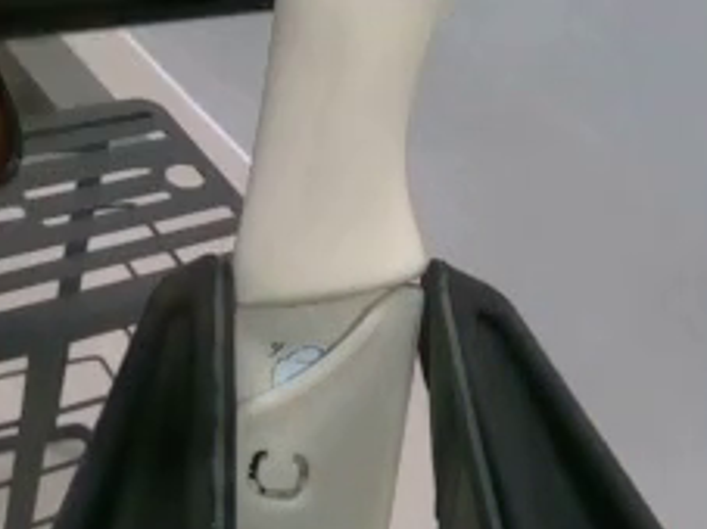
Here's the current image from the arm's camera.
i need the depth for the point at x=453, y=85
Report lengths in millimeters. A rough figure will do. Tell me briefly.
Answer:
About 743 mm.
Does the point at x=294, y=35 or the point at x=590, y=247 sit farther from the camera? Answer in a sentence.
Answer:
The farther one is the point at x=590, y=247.
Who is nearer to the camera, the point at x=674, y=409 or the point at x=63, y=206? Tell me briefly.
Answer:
Closer: the point at x=63, y=206
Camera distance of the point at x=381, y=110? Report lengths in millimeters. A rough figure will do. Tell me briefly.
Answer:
Depth: 115 mm.
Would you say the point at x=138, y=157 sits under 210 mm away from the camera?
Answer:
no
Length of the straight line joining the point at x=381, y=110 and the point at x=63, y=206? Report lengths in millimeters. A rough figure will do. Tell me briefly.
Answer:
About 308 mm apart.
